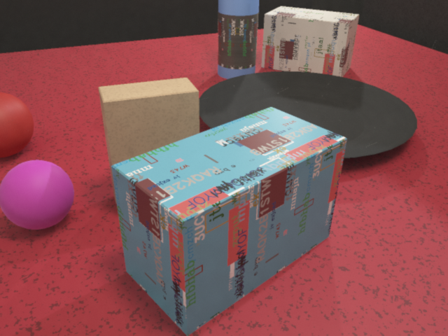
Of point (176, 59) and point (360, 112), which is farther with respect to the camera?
point (176, 59)

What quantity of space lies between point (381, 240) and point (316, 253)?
0.167 feet

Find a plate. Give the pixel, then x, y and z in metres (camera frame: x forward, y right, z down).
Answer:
(317, 105), at (0.502, 0.110, -0.074)

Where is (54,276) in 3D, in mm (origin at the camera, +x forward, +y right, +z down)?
(268, -107, 69)

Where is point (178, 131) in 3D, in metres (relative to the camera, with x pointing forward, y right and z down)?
(0.304, -0.032, -0.026)

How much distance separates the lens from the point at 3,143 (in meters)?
0.369

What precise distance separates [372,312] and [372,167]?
0.564ft

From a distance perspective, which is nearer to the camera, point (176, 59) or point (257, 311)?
point (257, 311)

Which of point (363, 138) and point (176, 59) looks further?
point (176, 59)

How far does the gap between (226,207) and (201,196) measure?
0.014 metres

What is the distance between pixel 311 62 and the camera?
0.596 meters

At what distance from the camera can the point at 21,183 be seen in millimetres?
280

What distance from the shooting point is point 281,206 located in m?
0.243

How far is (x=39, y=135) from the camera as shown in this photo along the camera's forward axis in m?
0.435

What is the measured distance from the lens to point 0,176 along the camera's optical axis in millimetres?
368

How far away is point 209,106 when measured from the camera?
46.6 cm

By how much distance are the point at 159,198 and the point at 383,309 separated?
0.150 meters

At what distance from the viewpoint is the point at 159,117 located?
0.293m
